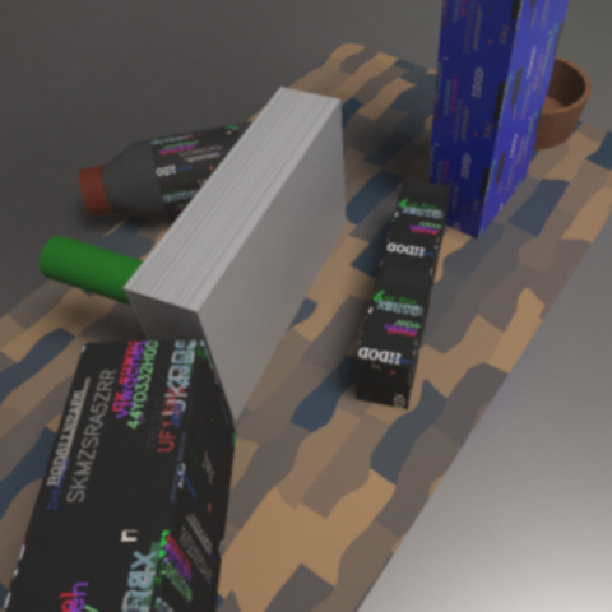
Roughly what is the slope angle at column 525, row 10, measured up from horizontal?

approximately 89 deg

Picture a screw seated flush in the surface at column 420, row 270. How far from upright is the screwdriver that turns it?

approximately 0 deg

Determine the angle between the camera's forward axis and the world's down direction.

approximately 38 deg

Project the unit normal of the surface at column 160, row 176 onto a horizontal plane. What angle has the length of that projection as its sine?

approximately 47 deg

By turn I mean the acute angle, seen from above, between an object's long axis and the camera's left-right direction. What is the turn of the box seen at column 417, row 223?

approximately 74 deg

